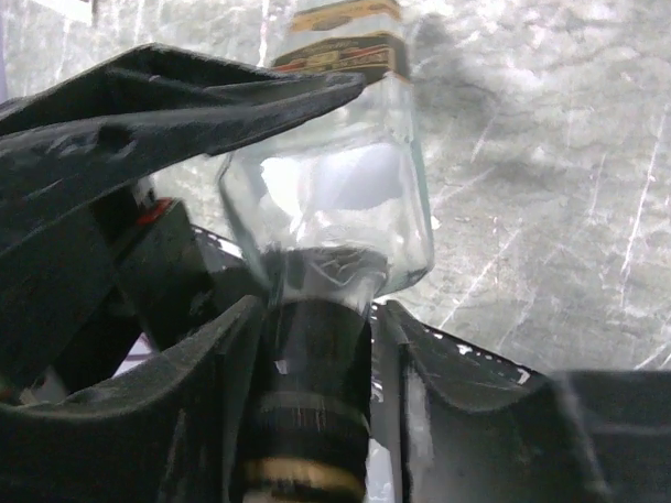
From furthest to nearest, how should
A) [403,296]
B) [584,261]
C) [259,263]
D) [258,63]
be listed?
[258,63], [403,296], [584,261], [259,263]

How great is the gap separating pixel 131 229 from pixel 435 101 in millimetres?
208

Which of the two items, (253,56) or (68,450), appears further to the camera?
(253,56)

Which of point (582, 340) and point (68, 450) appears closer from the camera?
point (68, 450)

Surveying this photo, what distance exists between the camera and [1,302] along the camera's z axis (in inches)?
4.50

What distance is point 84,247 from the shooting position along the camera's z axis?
0.142 m

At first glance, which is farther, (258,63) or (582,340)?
(258,63)

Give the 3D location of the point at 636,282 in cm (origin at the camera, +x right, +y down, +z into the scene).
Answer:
(16.4, 1.7, 25.8)

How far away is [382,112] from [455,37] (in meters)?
0.173

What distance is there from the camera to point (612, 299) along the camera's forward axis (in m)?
0.266

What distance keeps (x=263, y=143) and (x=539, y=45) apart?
7.60 inches

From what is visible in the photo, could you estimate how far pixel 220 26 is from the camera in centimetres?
40.3

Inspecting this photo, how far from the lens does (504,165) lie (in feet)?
0.942

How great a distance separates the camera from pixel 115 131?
11.6 cm

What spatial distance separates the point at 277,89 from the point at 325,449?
106 mm

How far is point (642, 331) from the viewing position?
26.1 cm

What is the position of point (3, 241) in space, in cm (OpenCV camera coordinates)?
(-7.1, -0.2, 10.1)

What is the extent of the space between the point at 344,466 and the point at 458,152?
0.239 m

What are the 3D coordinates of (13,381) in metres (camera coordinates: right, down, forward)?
(-0.079, 0.032, 0.117)

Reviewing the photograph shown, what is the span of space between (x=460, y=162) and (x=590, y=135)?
0.248 feet

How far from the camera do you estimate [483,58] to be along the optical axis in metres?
0.281

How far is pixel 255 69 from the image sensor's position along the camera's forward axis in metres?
0.160

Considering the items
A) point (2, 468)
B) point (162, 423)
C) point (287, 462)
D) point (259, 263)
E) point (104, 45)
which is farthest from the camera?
point (104, 45)
